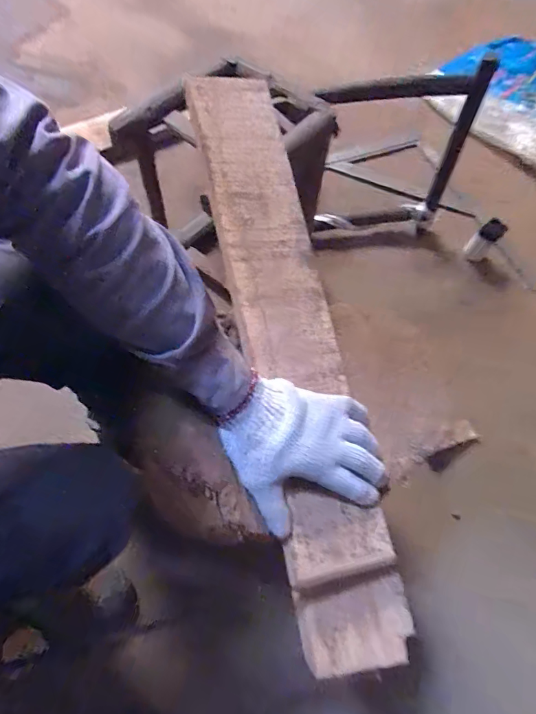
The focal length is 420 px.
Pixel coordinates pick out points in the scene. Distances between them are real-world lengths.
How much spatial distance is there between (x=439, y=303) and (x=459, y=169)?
0.45 m

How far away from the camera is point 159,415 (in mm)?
421

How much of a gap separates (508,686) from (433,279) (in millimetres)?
868

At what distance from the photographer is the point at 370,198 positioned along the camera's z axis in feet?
3.89

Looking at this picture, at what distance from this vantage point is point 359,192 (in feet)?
3.88

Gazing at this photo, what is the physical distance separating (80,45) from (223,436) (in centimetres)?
172.7

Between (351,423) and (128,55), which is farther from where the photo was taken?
(128,55)

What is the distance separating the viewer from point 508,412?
42.85 inches

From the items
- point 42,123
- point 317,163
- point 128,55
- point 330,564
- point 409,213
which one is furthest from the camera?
point 128,55

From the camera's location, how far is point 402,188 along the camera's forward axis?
120.2 centimetres

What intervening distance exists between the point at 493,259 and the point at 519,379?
327mm

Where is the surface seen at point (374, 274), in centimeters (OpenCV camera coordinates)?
(28.0, -21.7, 110.7)

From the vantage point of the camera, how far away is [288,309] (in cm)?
51.4

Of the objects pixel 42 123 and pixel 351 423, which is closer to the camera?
pixel 42 123

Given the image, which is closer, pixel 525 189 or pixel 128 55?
pixel 525 189

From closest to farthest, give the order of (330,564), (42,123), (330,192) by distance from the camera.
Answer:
(42,123), (330,564), (330,192)

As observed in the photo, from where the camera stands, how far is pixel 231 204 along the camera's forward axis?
554 millimetres

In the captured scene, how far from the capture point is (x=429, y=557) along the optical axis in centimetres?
92.5

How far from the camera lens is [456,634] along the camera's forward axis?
0.87 meters

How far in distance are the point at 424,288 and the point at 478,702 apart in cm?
88.9

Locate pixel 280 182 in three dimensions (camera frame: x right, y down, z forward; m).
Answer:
(0.017, -0.239, 0.580)

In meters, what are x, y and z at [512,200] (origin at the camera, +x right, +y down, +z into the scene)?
(0.705, -0.450, 1.215)

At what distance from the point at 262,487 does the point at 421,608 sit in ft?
2.36
